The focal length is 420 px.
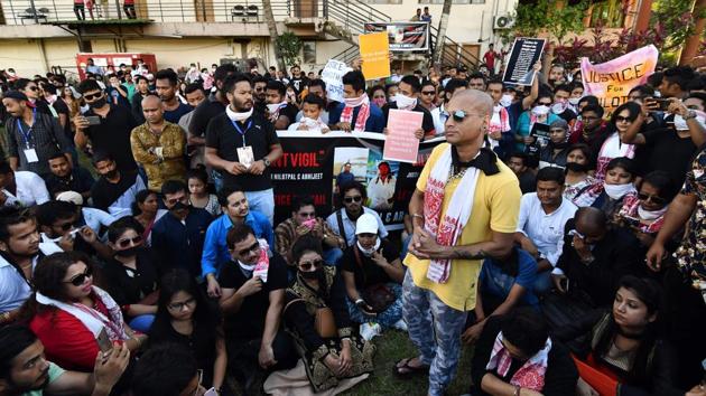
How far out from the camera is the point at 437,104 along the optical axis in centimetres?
805

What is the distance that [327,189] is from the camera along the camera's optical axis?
5297 mm

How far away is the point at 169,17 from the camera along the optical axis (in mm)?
22891

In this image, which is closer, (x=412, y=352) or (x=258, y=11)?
(x=412, y=352)

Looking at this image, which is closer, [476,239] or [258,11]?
[476,239]

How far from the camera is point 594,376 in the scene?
8.89 feet

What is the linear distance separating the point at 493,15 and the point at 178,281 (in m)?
22.2

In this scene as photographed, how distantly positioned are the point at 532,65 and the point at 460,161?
5.07 meters

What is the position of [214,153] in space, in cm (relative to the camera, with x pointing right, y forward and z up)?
(-136, 415, 43)

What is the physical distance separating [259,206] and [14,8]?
92.7 ft

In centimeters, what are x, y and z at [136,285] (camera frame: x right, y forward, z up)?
(-183, 355, -74)

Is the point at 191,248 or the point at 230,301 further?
the point at 191,248

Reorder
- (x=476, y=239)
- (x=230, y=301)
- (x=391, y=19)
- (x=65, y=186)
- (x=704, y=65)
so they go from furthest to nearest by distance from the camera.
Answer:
1. (x=391, y=19)
2. (x=704, y=65)
3. (x=65, y=186)
4. (x=230, y=301)
5. (x=476, y=239)

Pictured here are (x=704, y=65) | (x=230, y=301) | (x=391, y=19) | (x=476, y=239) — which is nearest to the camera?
(x=476, y=239)

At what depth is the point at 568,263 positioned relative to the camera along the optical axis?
3.95 m

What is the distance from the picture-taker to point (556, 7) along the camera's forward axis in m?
19.9

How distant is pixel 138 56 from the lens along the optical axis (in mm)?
21391

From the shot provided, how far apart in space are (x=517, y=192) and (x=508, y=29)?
21.3m

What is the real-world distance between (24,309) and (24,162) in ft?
12.5

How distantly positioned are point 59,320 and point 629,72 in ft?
25.5

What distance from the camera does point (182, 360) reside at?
2.22 metres

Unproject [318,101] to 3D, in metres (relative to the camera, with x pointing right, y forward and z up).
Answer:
(-0.44, 5.44, 1.25)

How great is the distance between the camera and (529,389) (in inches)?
96.9
